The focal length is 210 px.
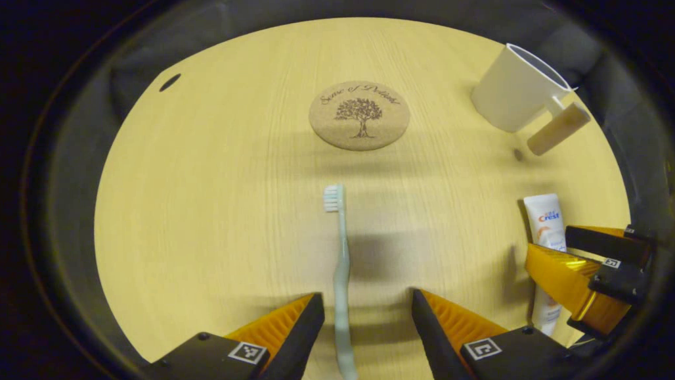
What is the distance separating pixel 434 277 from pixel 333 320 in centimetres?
8.7

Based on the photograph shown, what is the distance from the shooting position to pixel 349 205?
15.4 centimetres

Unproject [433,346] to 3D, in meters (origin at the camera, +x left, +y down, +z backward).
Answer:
(-0.047, 0.090, -0.070)

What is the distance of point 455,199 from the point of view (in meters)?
0.150

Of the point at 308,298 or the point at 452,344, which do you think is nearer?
the point at 452,344

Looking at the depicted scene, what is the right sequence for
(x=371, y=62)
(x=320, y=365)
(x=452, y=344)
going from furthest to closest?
1. (x=371, y=62)
2. (x=320, y=365)
3. (x=452, y=344)

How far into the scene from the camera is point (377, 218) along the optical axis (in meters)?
0.150

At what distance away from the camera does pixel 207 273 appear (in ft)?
0.470

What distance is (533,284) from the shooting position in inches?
4.73

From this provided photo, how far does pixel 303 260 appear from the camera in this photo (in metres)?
0.143

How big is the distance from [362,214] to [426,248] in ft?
0.185

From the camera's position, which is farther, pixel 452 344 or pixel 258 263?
pixel 258 263

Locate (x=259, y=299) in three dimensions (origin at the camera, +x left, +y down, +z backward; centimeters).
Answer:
(6.5, 9.4, -13.6)

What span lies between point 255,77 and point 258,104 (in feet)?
0.209

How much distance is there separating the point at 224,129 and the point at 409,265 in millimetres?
223

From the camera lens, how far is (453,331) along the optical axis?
2.82 inches

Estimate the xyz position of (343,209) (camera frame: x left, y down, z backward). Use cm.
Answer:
(-0.4, 1.6, -15.1)

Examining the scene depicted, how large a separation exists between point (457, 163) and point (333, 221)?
120 millimetres

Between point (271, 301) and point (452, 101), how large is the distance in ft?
0.903

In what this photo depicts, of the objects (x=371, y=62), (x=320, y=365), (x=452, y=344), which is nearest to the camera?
(x=452, y=344)

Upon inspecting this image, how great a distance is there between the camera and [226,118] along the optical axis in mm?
193

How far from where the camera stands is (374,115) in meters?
0.178

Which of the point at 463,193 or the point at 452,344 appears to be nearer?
the point at 452,344
